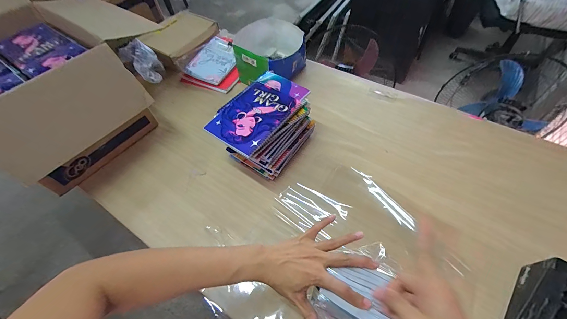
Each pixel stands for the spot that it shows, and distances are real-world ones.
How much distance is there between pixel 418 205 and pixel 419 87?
7.390ft

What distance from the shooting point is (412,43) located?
2.134m

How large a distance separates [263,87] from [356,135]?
0.316m

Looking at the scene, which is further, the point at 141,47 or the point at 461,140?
the point at 141,47

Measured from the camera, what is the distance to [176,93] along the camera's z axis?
97.0cm

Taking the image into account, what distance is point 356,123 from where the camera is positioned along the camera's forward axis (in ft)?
2.591

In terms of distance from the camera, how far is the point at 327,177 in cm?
69.8

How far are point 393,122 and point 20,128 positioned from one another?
114.2 centimetres

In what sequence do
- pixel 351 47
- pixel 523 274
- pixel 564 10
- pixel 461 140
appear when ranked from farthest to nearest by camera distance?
pixel 351 47, pixel 564 10, pixel 461 140, pixel 523 274

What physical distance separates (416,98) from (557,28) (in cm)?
194.4

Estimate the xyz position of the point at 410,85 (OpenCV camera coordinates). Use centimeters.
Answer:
(126.1, -72.8, 248.8)

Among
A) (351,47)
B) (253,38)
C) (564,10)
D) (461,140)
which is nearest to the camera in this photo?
(461,140)

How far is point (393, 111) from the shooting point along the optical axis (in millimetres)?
824

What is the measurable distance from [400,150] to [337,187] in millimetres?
234

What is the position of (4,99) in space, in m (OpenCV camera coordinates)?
(-0.631, -0.136, 0.569)

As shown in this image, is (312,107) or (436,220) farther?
(312,107)

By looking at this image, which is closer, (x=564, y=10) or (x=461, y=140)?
(x=461, y=140)

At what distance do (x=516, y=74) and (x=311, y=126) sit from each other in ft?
2.759

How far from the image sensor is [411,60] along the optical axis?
2.200 meters

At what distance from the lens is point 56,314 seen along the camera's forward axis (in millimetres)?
256

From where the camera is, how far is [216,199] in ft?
2.213

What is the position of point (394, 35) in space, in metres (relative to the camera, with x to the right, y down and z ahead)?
(0.973, -1.090, 2.211)

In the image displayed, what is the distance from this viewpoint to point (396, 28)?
7.117ft
